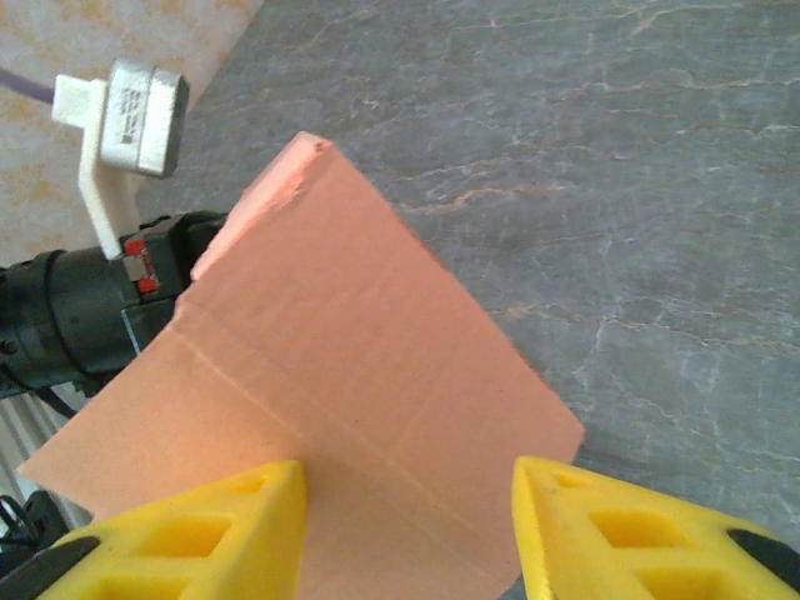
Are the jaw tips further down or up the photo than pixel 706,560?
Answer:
up
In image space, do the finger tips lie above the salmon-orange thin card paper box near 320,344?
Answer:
no
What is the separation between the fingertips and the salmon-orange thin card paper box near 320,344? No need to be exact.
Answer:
3 cm
